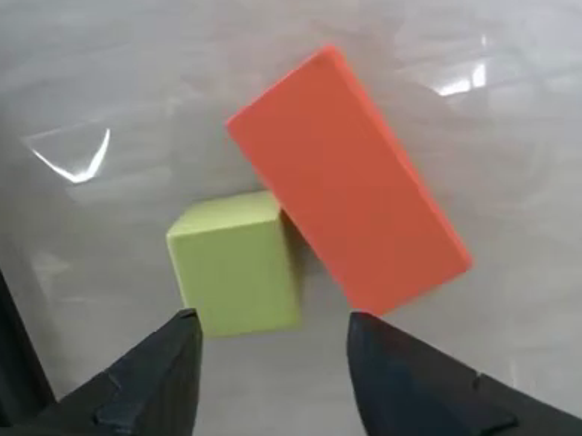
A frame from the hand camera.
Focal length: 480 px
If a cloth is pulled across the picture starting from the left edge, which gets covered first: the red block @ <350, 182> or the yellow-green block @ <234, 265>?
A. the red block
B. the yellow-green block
B
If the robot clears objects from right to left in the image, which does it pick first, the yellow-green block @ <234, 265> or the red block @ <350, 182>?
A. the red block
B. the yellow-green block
A
